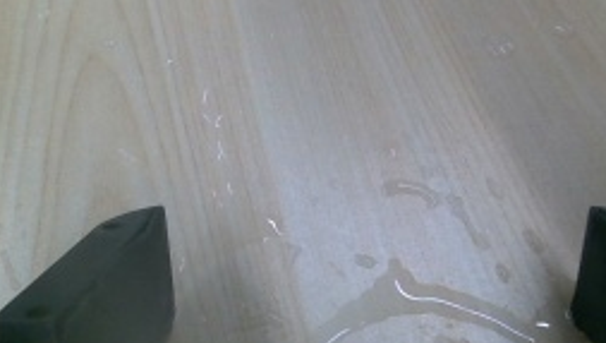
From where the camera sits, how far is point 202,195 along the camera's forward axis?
11.7 centimetres

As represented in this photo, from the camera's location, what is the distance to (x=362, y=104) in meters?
0.129

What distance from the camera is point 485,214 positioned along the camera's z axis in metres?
0.111

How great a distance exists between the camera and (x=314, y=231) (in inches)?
4.37

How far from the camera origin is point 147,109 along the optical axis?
13.1 cm

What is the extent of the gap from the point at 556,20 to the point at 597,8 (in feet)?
0.044

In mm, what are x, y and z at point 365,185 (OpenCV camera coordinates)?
(14, 3, 116)

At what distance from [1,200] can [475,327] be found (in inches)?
4.17

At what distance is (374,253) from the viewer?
0.108 meters

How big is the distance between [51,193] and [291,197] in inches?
2.13

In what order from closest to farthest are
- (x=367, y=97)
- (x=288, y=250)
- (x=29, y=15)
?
(x=288, y=250) < (x=367, y=97) < (x=29, y=15)

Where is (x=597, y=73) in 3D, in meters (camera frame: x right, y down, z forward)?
(0.075, -0.025, 0.131)

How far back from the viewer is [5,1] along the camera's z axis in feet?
0.508

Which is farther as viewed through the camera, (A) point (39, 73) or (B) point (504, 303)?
(A) point (39, 73)

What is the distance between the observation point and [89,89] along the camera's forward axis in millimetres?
135

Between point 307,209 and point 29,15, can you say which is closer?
point 307,209

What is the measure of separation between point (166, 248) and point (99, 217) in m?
0.035

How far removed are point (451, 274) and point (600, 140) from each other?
0.168 ft

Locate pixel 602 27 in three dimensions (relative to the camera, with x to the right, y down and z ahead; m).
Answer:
(0.081, -0.039, 0.140)

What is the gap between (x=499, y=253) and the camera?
10.6cm

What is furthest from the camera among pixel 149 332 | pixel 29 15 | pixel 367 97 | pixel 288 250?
pixel 29 15

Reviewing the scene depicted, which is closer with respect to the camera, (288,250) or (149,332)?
(149,332)

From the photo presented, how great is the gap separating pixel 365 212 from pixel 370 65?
0.043m
